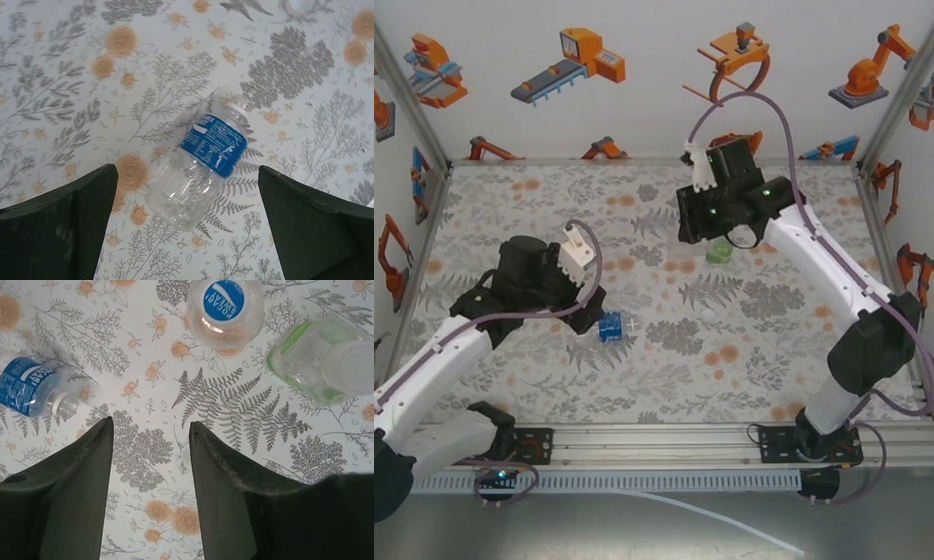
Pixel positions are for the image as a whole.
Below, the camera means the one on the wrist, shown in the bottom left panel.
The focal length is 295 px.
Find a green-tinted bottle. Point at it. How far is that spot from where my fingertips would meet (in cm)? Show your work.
Where the fingertips would meet: pixel (151, 426), depth ≈ 14.9 cm
Green-tinted bottle: pixel (329, 360), depth ≈ 18.0 cm
Forward = object depth − fingertip depth = 18.0 − 14.9 = 3.1 cm
Right of the fingertips ≈ 10.9 cm
Down from the fingertips ≈ -3.7 cm
Total distance = √(forward² + right² + down²) = √(3.1² + 10.9² + (-3.7)²) = 11.9 cm
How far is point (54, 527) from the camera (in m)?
0.06
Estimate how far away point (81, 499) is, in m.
0.08
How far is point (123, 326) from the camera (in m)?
0.36
